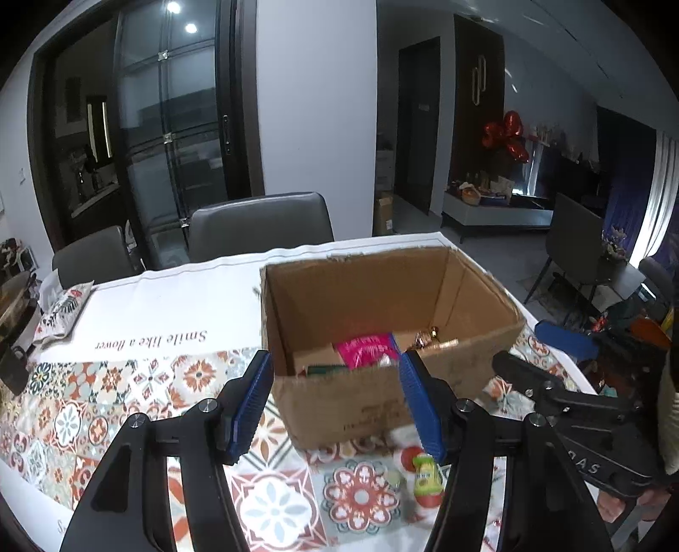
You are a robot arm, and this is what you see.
Q1. Which is the more distant of the point at column 391, row 415 and the point at column 273, row 210?
A1. the point at column 273, row 210

Q2. Which is the more distant of the point at column 356, row 96 and the point at column 403, row 118?
A2. the point at column 403, row 118

Q3. Which is the more distant of the point at column 399, row 496 and the point at column 456, row 293?
A3. the point at column 456, row 293

Q4. At what distance from the camera does the point at column 510, row 358 appear?
A4. roughly 5.0 in

